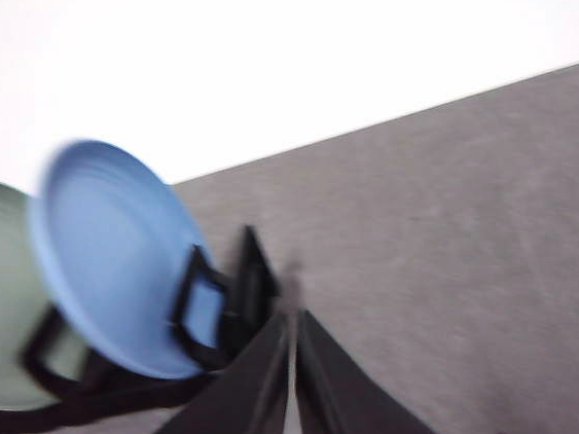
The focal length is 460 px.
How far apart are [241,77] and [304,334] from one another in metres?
0.647

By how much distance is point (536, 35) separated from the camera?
0.670m

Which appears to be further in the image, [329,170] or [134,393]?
[329,170]

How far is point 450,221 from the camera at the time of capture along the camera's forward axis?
46.3cm

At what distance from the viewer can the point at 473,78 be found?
703 millimetres

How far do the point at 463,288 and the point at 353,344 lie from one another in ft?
0.335

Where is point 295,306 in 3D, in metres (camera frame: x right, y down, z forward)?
(0.006, 0.083, 0.426)

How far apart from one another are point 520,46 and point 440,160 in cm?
25.7

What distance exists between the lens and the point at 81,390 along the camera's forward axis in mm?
391

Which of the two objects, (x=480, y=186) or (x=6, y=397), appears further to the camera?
(x=480, y=186)

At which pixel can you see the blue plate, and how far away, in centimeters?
(117, 267), 36.2 centimeters

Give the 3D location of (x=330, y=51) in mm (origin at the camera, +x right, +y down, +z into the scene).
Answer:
(61, -243, 682)

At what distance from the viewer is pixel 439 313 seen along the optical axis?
366mm

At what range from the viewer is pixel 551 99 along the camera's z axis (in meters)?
0.622

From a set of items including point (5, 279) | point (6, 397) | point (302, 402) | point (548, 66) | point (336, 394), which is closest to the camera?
point (336, 394)

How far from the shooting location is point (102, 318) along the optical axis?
0.310 metres

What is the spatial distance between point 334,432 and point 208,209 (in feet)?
1.978

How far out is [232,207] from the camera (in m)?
0.642
